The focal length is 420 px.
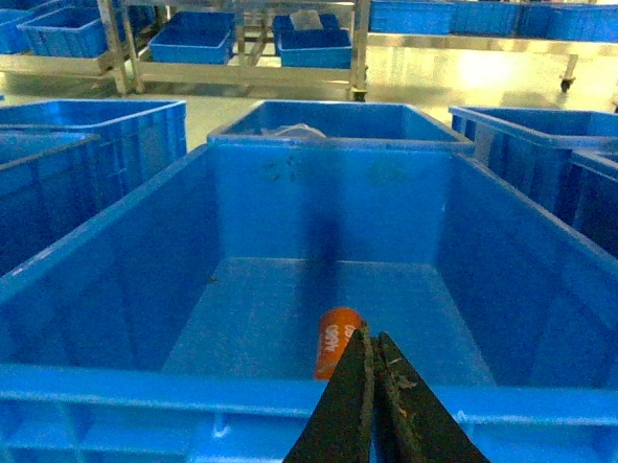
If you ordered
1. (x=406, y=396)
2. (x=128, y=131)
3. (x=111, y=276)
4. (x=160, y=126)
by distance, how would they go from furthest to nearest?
(x=160, y=126) > (x=128, y=131) > (x=111, y=276) > (x=406, y=396)

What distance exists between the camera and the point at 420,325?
45.4cm

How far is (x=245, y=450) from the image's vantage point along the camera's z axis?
5.33 inches

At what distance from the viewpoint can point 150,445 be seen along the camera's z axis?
0.145 m

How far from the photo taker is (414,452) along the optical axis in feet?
0.208

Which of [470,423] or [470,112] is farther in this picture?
[470,112]

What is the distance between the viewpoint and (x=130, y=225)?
0.302 metres

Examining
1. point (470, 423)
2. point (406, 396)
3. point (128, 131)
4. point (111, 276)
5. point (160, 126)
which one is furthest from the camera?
point (160, 126)

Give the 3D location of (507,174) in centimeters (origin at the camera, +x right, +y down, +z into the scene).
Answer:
(33.1, -9.6, 69.4)

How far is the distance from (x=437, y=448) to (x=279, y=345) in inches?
14.67

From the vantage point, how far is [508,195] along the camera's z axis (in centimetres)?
36.5

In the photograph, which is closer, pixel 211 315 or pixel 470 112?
pixel 211 315

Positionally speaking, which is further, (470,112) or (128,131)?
(470,112)

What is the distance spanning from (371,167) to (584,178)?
0.879ft

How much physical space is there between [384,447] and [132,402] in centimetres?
8.8

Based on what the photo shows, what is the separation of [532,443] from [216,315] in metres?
0.370

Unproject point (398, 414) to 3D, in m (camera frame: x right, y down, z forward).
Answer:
(0.016, 0.032, 0.072)

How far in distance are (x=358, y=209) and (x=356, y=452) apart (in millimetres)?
495

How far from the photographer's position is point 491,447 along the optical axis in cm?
14.2

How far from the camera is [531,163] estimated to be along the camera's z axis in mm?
603

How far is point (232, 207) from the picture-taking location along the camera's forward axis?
0.551 metres

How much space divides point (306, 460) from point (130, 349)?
0.935 feet

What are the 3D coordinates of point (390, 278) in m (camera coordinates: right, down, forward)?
(0.106, 0.061, 0.543)
